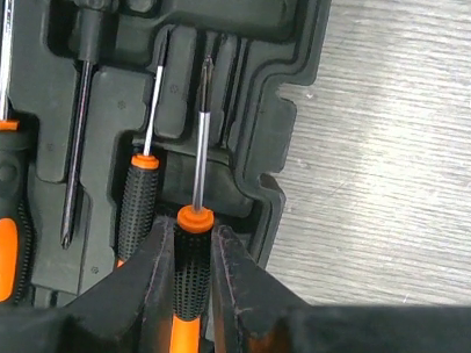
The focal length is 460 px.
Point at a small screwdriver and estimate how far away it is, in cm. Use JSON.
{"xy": [196, 221], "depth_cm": 13.7}
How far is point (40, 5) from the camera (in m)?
0.17
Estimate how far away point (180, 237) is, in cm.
13.9
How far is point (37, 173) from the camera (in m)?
0.19
